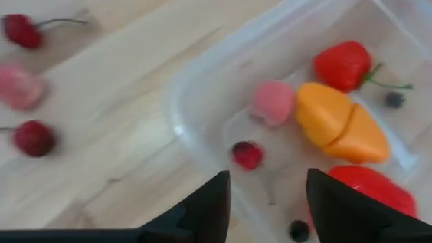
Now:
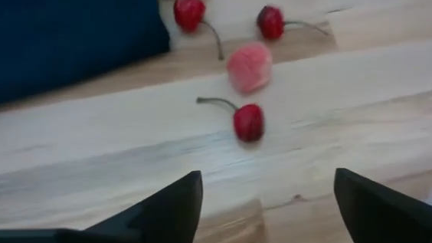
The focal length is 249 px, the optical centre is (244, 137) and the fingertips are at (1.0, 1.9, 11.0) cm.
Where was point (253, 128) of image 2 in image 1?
[35, 142]
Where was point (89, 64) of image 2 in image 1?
out of view
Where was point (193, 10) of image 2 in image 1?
out of view
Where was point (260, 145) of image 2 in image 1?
[60, 150]
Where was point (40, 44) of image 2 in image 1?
out of view
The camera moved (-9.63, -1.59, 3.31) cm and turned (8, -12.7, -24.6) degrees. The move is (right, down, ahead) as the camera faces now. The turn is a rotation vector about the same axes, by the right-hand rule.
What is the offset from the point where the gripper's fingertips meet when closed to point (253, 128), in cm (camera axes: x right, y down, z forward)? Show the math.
Match in image 1: (35, 142)
Lens distortion: small
With the camera's turn undone = (35, 142) rotated by (-8, 12.7, 24.6) degrees = (123, 108)
Parallax in x = 123 − 253 = -130 px
Pixels from centre = 123 − 244 = -121 px
Depth = (focal length × move right − pixels from centre × move ahead) ÷ parallax = (249 × (-9.63) − (-121) × 3.31) ÷ (-130) = (-2397.87 − (-400.51)) ÷ (-130) = -1997.36 ÷ (-130) = 15.4 cm
Right of the camera = (x − centre x) × depth ÷ focal length = (253 − 244) × 15.4 ÷ 249 = 0.6 cm
Down from the camera = (y − centre y) × depth ÷ focal length = (128 − 137) × 15.4 ÷ 249 = -0.6 cm
Offset = (right, down, depth) − fingertips = (0.6, -0.6, 15.4) − (1.0, 1.9, 11.0) = (-0.4, -2.5, 4.4) cm
Between the fingers? no
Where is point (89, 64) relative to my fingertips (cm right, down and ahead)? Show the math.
Match in image 1: out of view, so can't triangulate
Estimated depth ≈ 16.7 cm
Right of the camera = (x − centre x) × depth ÷ focal length = (89 − 244) × 16.7 ÷ 249 = -10.4 cm
Down from the camera = (y − centre y) × depth ÷ focal length = (64 − 137) × 16.7 ÷ 249 = -4.9 cm
Offset = (right, down, depth) − fingertips = (-10.4, -4.9, 16.7) − (1.0, 1.9, 11.0) = (-11.4, -6.8, 5.7) cm
Between the fingers? no
